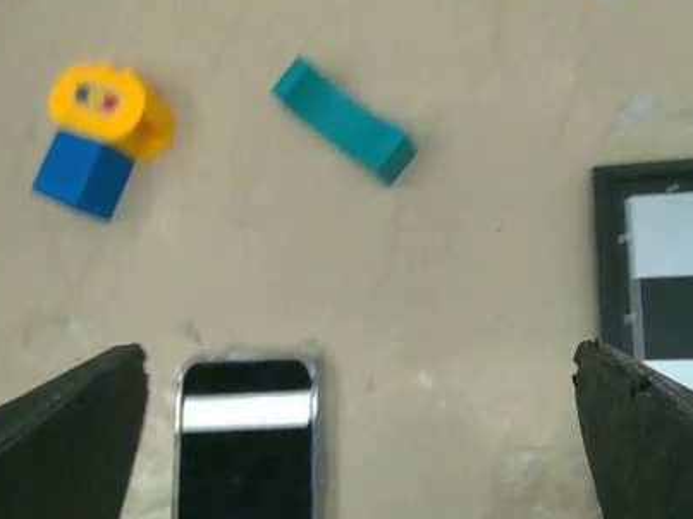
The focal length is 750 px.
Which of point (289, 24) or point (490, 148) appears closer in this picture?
point (490, 148)

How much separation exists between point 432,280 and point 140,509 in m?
0.188

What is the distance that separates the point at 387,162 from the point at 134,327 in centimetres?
16.3

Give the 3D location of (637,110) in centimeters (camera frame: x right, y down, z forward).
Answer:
(13.8, -7.1, 35.2)

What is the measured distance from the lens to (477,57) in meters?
0.382

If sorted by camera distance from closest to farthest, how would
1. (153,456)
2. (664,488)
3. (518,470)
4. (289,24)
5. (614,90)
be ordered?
1. (664,488)
2. (518,470)
3. (614,90)
4. (153,456)
5. (289,24)

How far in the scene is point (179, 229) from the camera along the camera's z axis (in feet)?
1.342

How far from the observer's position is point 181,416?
377 mm

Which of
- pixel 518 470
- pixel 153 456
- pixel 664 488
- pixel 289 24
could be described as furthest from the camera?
pixel 289 24

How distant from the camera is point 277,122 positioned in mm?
406

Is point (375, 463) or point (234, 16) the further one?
point (234, 16)

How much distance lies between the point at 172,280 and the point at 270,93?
0.115m

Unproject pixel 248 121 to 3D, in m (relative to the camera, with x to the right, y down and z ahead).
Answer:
(-0.054, -0.076, 0.412)

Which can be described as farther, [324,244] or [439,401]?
[324,244]

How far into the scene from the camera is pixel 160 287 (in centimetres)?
40.4

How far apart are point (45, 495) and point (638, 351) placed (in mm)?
263

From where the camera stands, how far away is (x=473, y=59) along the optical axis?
382mm

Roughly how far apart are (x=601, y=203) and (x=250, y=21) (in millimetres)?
224

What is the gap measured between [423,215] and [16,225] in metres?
0.243

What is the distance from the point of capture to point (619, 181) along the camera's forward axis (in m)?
0.327

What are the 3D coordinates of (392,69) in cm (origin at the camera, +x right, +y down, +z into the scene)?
(2.5, -10.0, 39.4)

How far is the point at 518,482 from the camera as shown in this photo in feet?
1.078

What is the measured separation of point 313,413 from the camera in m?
0.357
